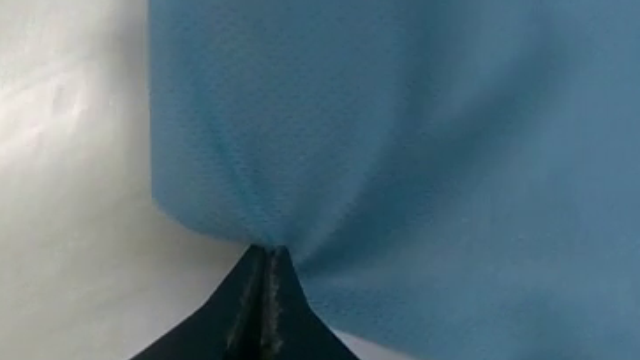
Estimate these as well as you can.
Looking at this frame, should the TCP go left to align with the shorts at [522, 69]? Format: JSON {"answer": false}
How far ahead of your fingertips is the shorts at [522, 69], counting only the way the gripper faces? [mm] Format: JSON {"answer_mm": 24}
